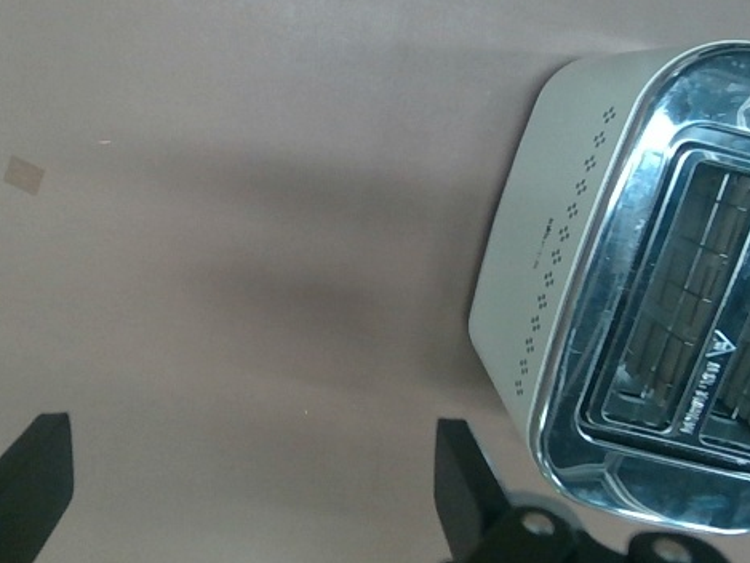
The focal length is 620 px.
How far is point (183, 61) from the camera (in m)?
0.471
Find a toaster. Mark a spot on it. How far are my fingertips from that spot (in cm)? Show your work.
Where the fingertips would meet: pixel (259, 432), depth ≈ 16.4 cm
Toaster: pixel (638, 312), depth ≈ 30.2 cm
Forward = object depth − fingertip depth = 30.2 − 16.4 = 13.8 cm
Right of the fingertips ≈ 17.7 cm
Down from the fingertips ≈ -0.8 cm
Distance = √(forward² + right² + down²) = √(13.8² + 17.7² + (-0.8)²) = 22.5 cm
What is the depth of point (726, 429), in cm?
33.4
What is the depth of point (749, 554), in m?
0.532
